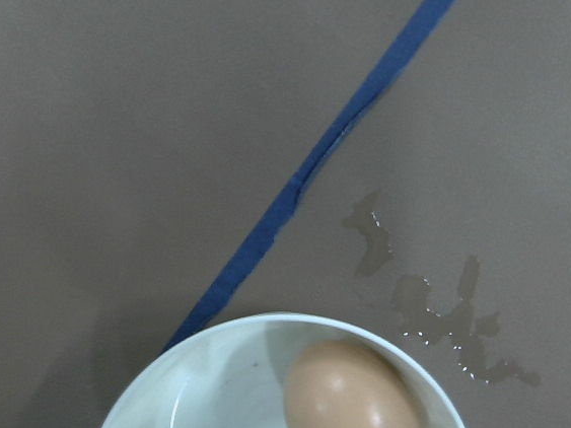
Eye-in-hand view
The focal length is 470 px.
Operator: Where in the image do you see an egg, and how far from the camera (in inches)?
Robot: column 350, row 398, 6.7 inches
